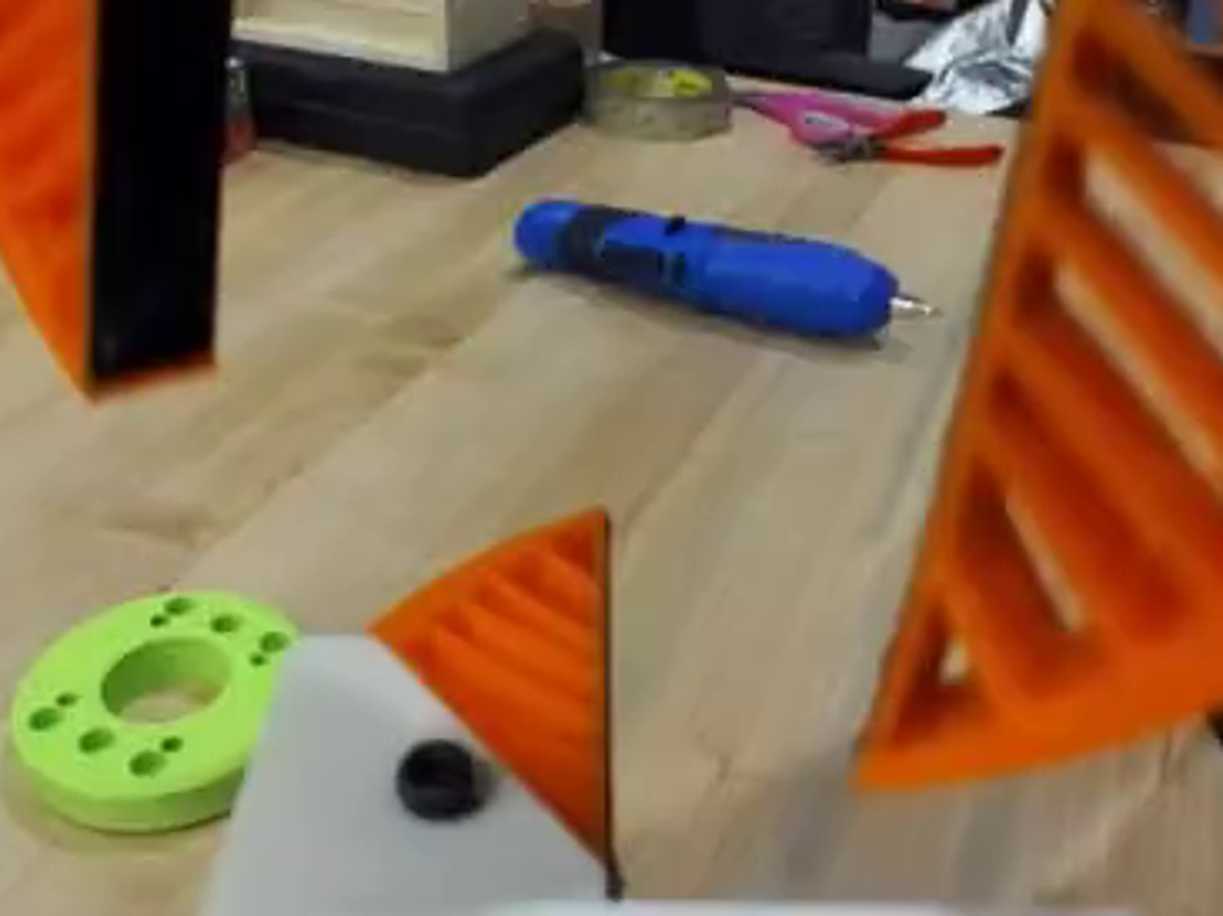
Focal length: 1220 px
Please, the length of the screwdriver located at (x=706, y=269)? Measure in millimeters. 225
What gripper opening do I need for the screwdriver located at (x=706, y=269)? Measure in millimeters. 45
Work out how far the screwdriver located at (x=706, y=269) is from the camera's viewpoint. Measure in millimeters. 610
